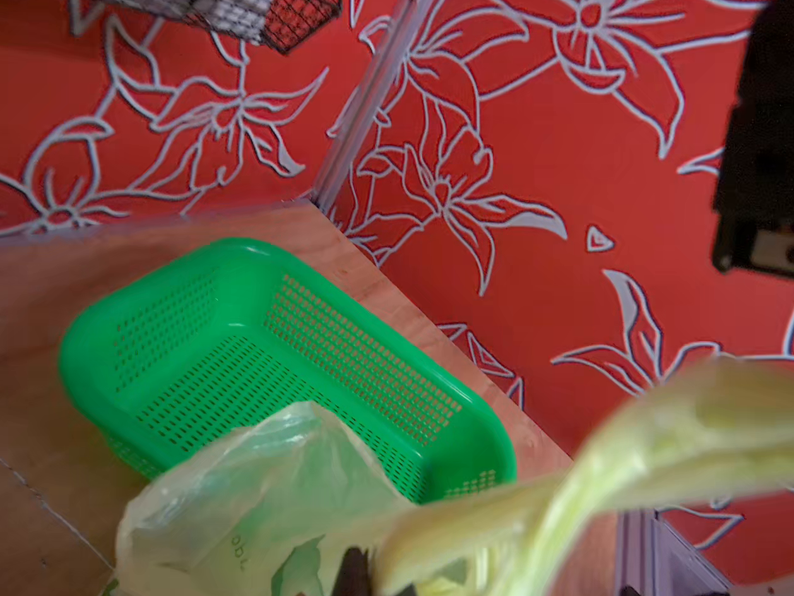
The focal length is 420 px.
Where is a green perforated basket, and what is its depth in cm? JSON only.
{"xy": [230, 336], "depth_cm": 47.5}
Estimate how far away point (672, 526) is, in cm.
69.7
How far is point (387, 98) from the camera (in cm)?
72.9
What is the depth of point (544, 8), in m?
0.582
